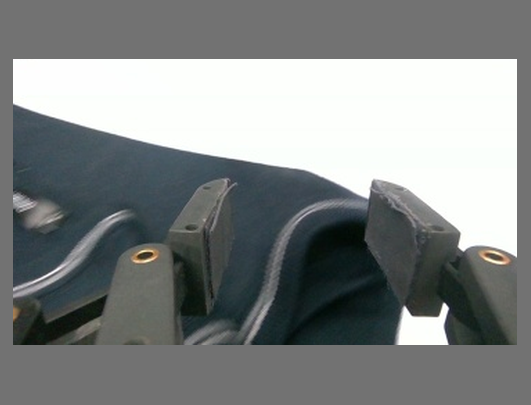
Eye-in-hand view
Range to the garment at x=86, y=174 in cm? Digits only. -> 24.0
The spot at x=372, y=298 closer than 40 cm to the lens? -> yep
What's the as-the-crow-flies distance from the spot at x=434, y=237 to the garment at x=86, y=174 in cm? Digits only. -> 24.9
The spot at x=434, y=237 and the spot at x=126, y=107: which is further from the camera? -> spot at x=126, y=107
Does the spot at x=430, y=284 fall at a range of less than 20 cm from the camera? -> yep
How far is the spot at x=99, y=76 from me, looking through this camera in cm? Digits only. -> 40.5
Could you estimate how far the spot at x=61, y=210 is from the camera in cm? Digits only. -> 21.2
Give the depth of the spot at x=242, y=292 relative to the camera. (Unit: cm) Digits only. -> 14.8
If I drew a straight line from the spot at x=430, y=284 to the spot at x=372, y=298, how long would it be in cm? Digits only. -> 7.6
